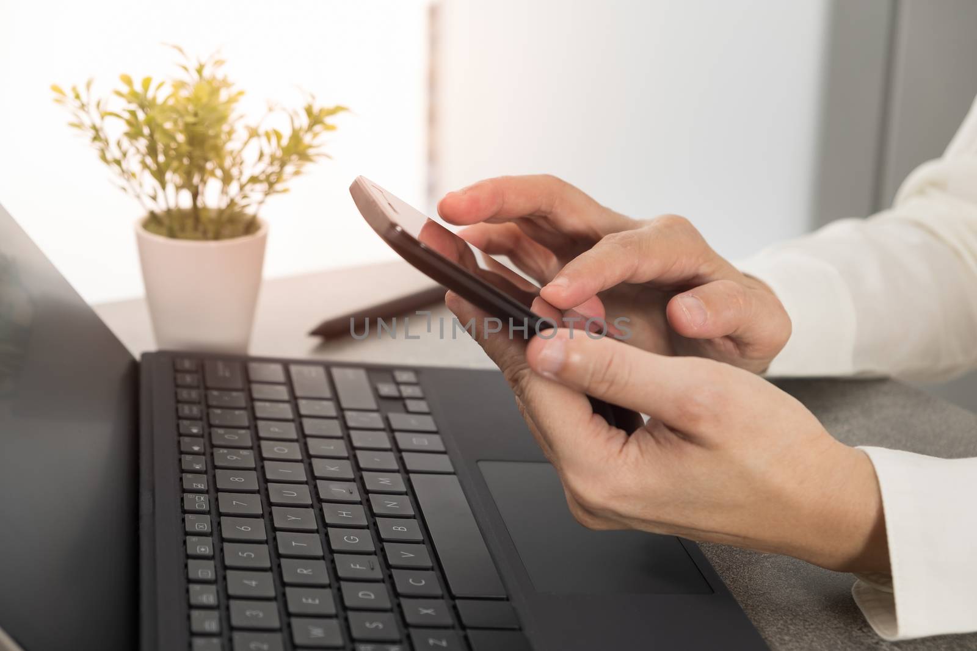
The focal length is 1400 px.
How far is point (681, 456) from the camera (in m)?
0.505
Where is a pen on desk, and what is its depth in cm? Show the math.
Location: (380, 312)
Edges: (310, 334), (444, 290)
Span in the image = sqrt((444 - 310)^2 + (334 - 290)^2) = 141 px
True span ≈ 8.1 cm
Depth = focal length * true span / span in the image = 1400 * 8.1 / 141 = 80.4 cm
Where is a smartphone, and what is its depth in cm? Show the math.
Location: (461, 270)
Edges: (353, 182), (640, 417)
Span in the image = sqrt((640 - 353)^2 + (417 - 182)^2) = 371 px
True span ≈ 13.5 cm
Depth = focal length * true span / span in the image = 1400 * 13.5 / 371 = 50.9 cm
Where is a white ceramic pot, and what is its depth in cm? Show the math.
Location: (203, 289)
Edges: (139, 255), (253, 316)
Span in the image = sqrt((253 - 139)^2 + (316 - 255)^2) = 129 px
True span ≈ 6.4 cm
Depth = focal length * true span / span in the image = 1400 * 6.4 / 129 = 69.5 cm
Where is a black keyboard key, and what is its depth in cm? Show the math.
Location: (457, 537)
Edges: (427, 474), (485, 597)
Span in the image = sqrt((485 - 427)^2 + (597 - 474)^2) = 136 px
True span ≈ 5.1 cm
Depth = focal length * true span / span in the image = 1400 * 5.1 / 136 = 52.5 cm
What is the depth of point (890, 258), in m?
0.764
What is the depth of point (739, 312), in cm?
63.1
